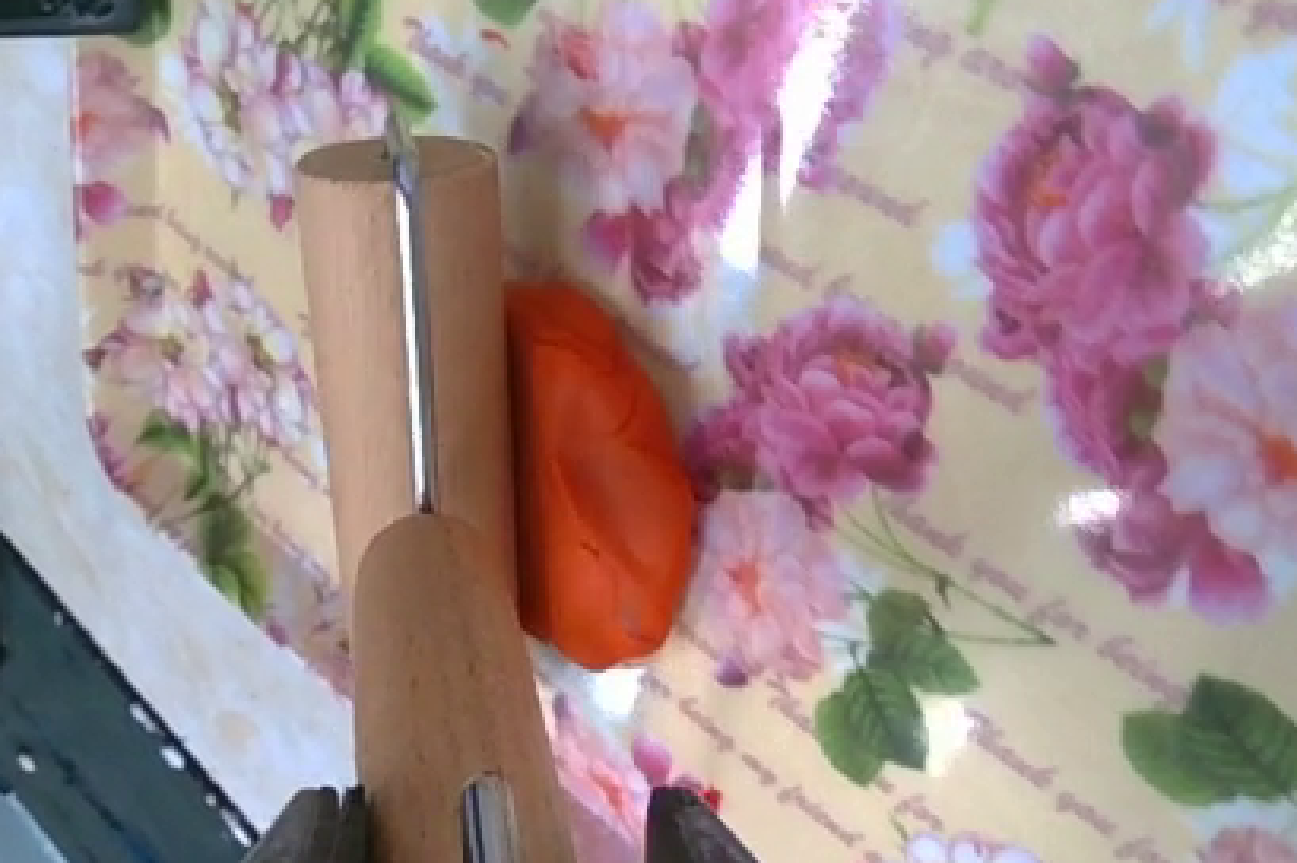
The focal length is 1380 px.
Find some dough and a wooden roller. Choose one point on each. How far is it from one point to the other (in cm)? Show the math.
Dough: pixel (607, 471), depth ≈ 21.6 cm
Wooden roller: pixel (404, 328), depth ≈ 19.7 cm
Difference across the image ≈ 3.5 cm
Depth difference = 21.6 − 19.7 = 1.9 cm
Distance = √(difference across the image² + depth difference²) = √(3.5² + 1.9²) = 4.0 cm
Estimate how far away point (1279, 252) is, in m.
0.15
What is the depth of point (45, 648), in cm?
44.9
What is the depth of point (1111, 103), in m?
0.15
